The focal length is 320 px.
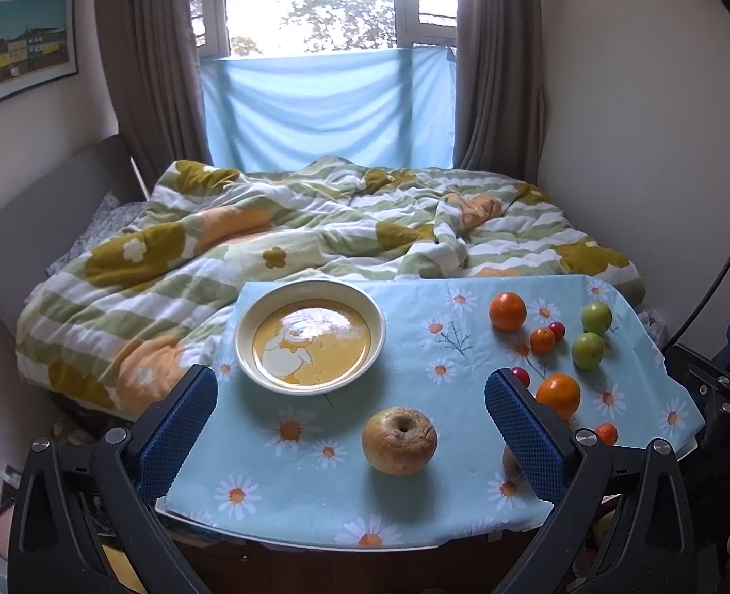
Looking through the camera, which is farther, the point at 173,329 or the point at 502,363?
the point at 173,329

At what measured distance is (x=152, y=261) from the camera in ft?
2.525

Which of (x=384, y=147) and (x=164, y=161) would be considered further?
(x=384, y=147)

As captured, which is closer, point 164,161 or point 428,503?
point 428,503

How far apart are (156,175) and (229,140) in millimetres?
437

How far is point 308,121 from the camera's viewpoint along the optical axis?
4.644 ft

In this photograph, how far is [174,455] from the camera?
74mm

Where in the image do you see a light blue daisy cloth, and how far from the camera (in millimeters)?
(304,483), 286 millimeters

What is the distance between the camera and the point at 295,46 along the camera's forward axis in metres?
1.171

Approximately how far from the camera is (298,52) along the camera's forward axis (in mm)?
1196

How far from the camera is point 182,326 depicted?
701 millimetres

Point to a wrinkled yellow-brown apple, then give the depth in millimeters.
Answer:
[399,440], 265 millimeters

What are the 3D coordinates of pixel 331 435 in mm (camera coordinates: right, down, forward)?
(-36, 155, 332)

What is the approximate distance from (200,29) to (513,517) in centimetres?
195.8

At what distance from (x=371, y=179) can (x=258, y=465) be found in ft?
3.829

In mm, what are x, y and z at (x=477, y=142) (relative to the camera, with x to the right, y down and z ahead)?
(572, -760, 1379)

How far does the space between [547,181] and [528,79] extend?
52.5 centimetres

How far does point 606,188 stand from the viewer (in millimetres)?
911

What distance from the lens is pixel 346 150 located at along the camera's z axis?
1.530 m
